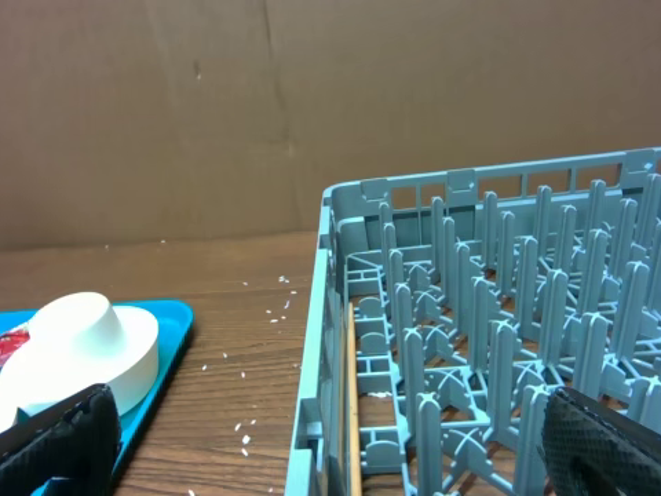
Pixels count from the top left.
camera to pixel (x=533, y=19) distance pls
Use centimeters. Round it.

49 centimeters or so.

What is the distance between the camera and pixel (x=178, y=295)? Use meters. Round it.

Close to 0.52 meters.

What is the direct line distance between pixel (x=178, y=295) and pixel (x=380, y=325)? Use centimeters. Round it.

Roughly 25 centimeters.

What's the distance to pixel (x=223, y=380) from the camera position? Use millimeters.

Looks like 378 millimeters.

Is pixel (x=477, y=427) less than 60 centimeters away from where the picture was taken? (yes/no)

yes

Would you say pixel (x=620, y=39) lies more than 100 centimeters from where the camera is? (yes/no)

no

